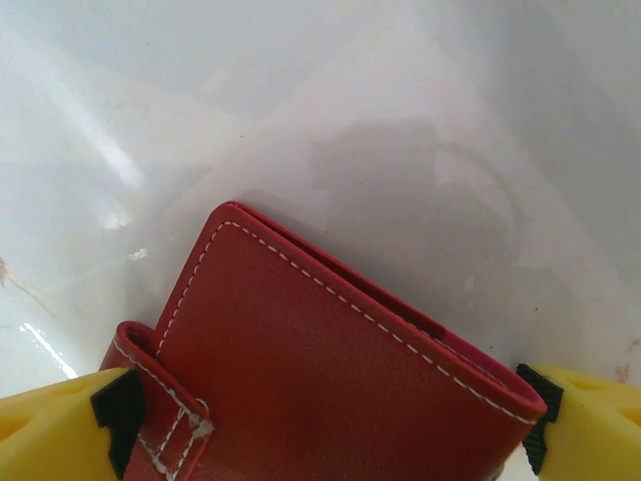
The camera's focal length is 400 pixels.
how far away is the surface at [454, 281] from the camera in this shot
Measure in inches. Number only.
Answer: 3.5
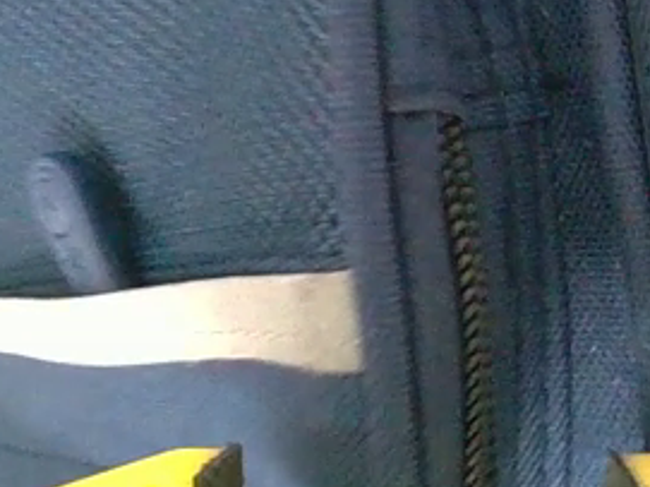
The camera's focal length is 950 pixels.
how far away is the surface at [574, 169] from the camera in this shot
Measure in inches. Number only.
Answer: 3.8
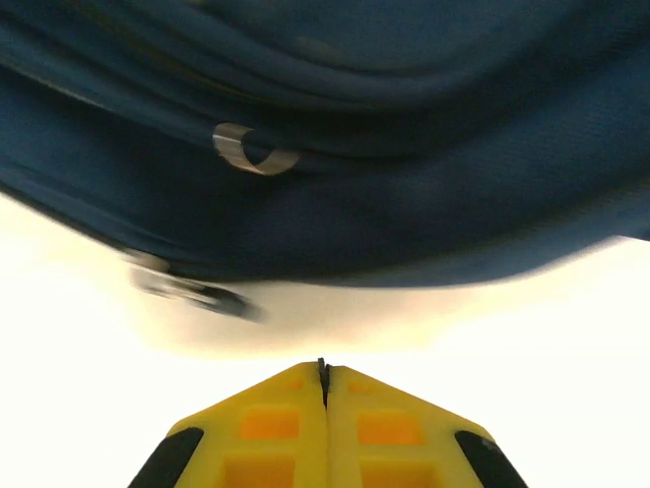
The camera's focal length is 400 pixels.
how far away is the surface at [113, 185] from the camera in this shot
Measure in inches. Number only.
Answer: 4.0
